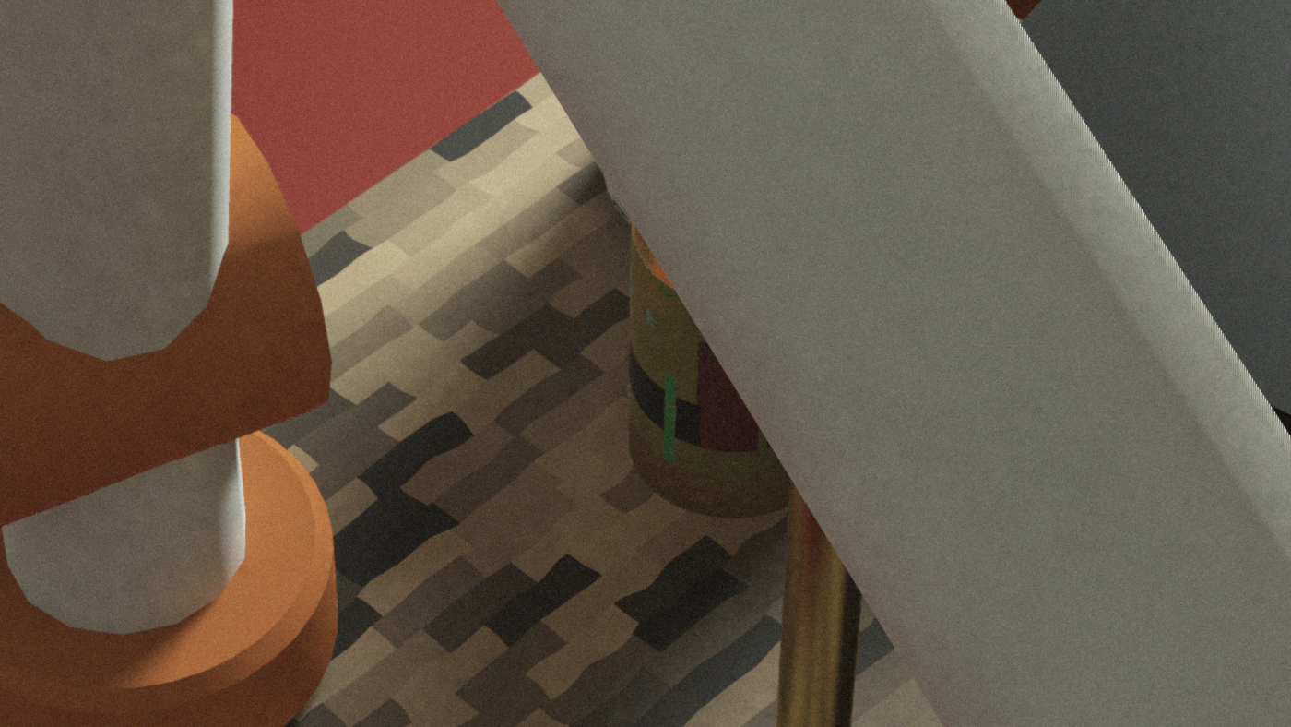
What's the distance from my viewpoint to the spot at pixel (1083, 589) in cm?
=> 46.5
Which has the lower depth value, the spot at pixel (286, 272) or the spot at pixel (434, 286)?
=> spot at pixel (286, 272)
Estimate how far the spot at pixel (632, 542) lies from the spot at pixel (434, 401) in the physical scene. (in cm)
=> 6.9
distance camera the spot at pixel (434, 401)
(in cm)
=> 99.6
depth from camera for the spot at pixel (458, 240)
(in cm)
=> 103.6
